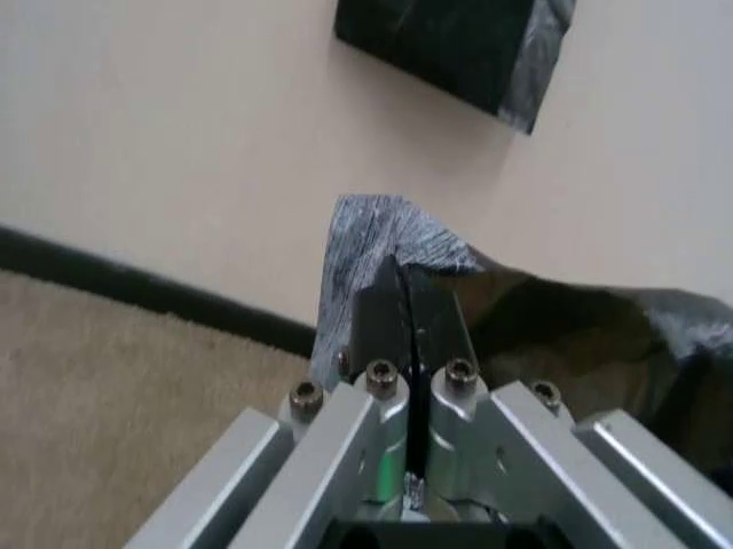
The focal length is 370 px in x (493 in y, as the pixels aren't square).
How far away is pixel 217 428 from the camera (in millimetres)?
512

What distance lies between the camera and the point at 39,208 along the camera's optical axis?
51.7 centimetres

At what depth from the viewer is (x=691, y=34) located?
0.53 meters

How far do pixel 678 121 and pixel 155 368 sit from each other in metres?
0.84

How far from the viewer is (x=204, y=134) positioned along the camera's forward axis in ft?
1.66

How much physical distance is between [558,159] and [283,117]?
0.42 meters

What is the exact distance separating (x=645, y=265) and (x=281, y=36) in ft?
2.27

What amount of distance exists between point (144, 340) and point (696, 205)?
0.93 meters

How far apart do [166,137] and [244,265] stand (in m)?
0.18

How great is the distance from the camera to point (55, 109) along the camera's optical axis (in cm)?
47.1

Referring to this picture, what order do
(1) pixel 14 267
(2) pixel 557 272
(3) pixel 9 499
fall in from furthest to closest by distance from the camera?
(2) pixel 557 272 → (1) pixel 14 267 → (3) pixel 9 499

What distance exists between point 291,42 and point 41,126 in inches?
13.26

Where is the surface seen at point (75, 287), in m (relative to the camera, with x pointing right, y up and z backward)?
(-0.448, -0.014, -0.560)

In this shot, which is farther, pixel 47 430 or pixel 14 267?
pixel 14 267

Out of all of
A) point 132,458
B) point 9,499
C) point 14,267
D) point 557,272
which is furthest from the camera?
point 557,272

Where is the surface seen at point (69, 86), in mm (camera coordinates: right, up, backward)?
(-378, 179, -463)

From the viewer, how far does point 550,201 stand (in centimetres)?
60.9

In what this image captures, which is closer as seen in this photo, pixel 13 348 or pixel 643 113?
pixel 13 348

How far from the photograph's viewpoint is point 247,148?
52.1 cm

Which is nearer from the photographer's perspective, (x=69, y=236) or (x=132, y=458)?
(x=132, y=458)

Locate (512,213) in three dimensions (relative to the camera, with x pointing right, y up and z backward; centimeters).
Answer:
(23.8, 7.6, -61.0)

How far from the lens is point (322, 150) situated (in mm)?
535

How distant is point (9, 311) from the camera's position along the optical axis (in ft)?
1.63
